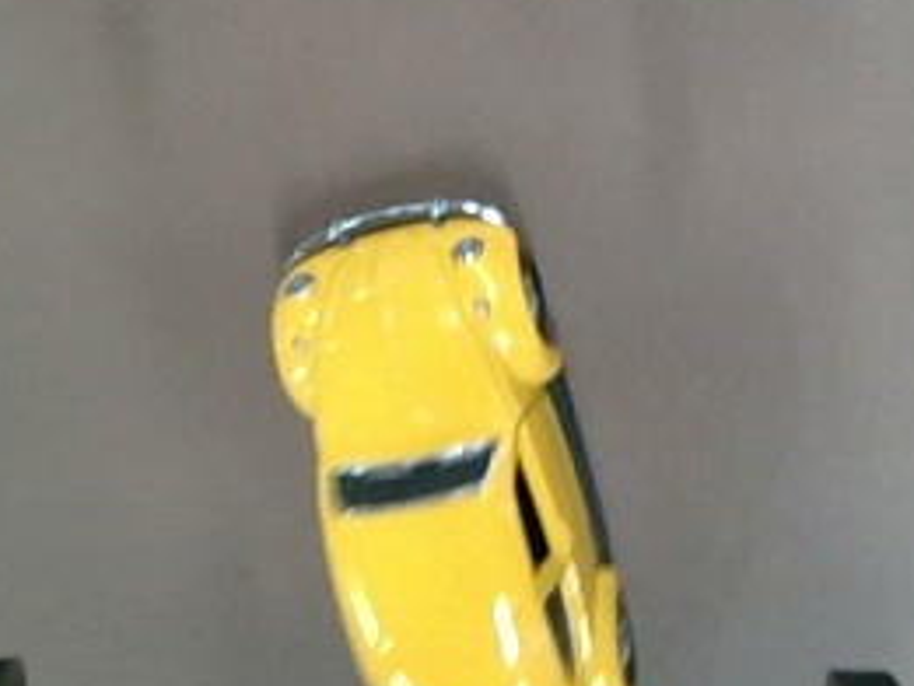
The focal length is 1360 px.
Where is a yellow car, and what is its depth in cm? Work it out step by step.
Position in the image: (474, 582)
Edge pixels: (328, 541), (589, 473)
Span in pixels = √((589 - 328)² + (541 - 473)²) = 270 px
Actual span ≈ 4.7 cm
Depth = focal length · actual span / span in pixels = 1360 · 4.7 / 270 = 23.7 cm
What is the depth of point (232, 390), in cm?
26.0
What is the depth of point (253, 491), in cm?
26.4
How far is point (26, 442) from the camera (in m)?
0.268
